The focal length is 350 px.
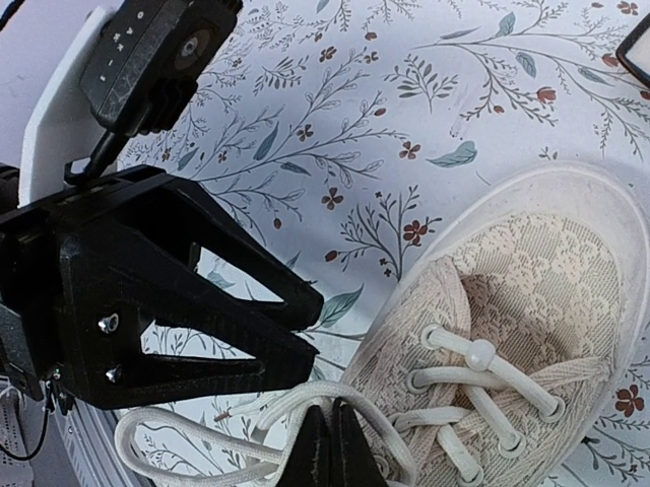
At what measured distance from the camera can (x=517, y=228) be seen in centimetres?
10.3

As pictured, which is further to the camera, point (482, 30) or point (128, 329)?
point (482, 30)

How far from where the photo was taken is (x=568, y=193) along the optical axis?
0.094 metres

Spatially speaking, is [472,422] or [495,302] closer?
[472,422]

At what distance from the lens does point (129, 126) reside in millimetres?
87

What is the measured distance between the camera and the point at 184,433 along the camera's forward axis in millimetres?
217

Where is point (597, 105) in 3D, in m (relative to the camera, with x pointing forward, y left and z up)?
(0.136, -0.145, 0.073)

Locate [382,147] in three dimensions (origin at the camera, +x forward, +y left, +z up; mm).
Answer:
(201, -33, 56)

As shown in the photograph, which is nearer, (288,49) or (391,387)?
(391,387)

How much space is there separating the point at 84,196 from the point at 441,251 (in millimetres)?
125

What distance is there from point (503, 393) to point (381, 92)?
192mm

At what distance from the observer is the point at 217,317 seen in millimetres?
91

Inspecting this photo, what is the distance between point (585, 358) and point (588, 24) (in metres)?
0.205

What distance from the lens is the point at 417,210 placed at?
17.7 cm

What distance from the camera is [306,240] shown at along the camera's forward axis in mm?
210

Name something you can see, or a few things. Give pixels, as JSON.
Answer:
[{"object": "lace", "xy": [274, 401]}]

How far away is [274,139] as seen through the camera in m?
0.254

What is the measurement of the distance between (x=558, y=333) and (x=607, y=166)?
0.095 metres
